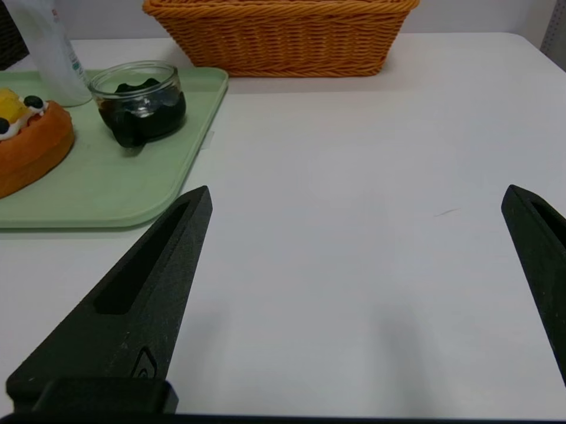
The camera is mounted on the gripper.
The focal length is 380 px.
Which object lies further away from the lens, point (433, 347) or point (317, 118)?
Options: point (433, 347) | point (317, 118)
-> point (317, 118)
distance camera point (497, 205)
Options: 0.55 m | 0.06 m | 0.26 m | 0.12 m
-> 0.26 m
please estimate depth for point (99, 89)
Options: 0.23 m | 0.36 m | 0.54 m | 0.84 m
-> 0.36 m
